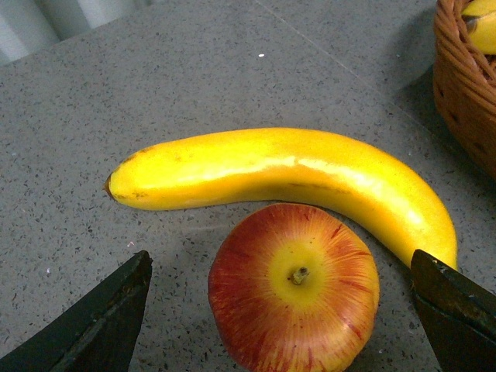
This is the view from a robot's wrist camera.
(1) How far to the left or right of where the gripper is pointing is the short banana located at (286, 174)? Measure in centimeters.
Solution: Probably 1.1 centimeters right.
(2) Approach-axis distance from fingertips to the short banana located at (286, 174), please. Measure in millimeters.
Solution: Around 68 millimeters forward.
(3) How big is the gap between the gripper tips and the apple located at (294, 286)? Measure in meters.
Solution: I'd put it at 0.015 meters.
